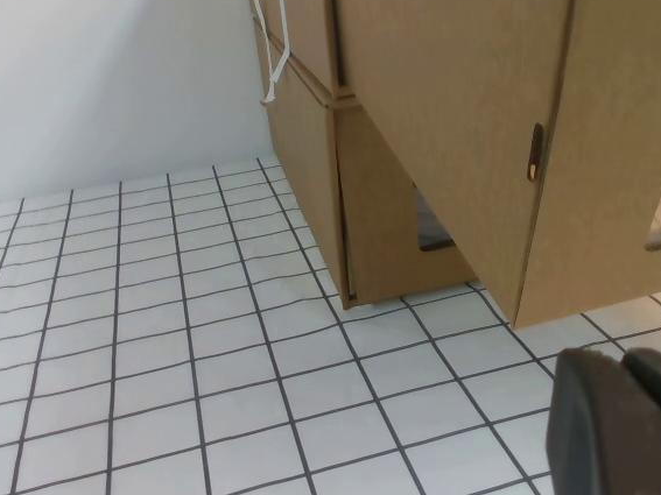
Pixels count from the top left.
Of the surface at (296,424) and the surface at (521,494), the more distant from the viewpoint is the surface at (296,424).
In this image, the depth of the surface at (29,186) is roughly 673 mm.
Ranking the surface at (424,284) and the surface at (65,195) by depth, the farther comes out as the surface at (65,195).
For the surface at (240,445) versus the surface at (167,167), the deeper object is the surface at (167,167).
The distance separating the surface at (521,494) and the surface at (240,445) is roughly 137 mm.
